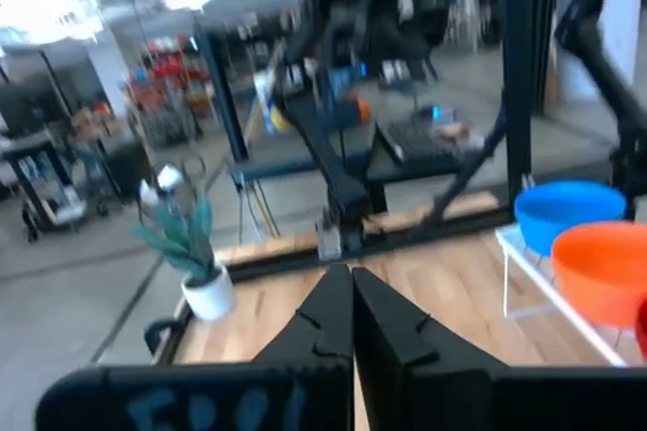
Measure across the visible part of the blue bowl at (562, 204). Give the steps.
True size ≈ 12.9 cm
Edges: (522, 230), (607, 186)
Size in pixels = √((607 − 522)² + (230 − 186)²) = 96 px
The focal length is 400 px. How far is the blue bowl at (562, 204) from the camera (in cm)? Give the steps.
Distance from the camera = focal length × true size / size in pixels = 400 × 12.9 / 96 = 53.8 cm
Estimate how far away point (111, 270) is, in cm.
271.8
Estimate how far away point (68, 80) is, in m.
4.167
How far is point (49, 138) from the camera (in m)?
3.301
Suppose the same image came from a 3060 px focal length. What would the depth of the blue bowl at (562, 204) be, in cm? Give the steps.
Distance from the camera = focal length × true size / size in pixels = 3060 × 12.9 / 96 = 411.2 cm
